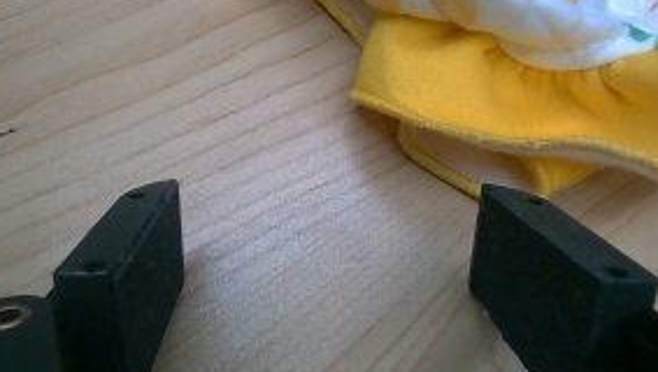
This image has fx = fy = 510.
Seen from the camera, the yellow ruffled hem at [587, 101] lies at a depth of 11.9cm.
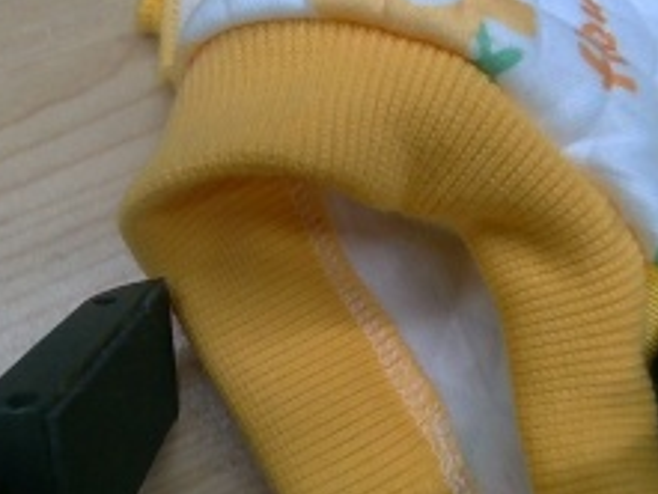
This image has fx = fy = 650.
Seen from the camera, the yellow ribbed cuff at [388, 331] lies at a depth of 8.7cm.
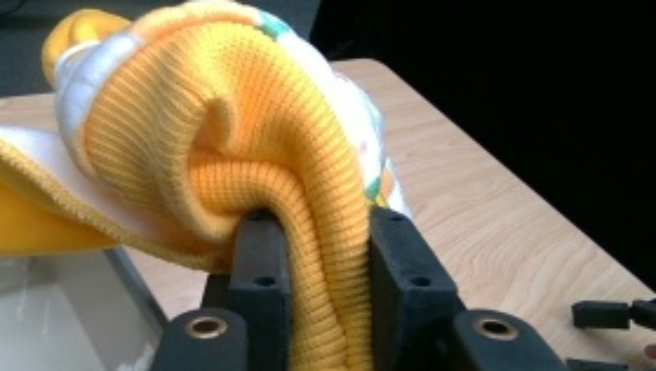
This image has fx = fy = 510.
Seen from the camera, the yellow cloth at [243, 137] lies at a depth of 9.1cm.
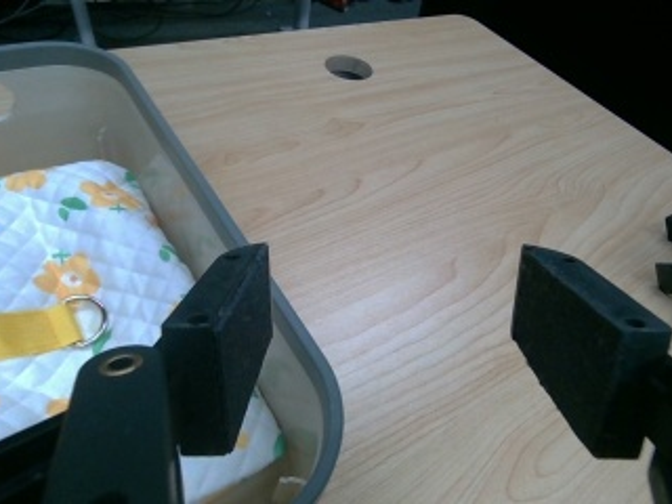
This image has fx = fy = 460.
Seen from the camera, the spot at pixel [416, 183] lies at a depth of 35.8cm.
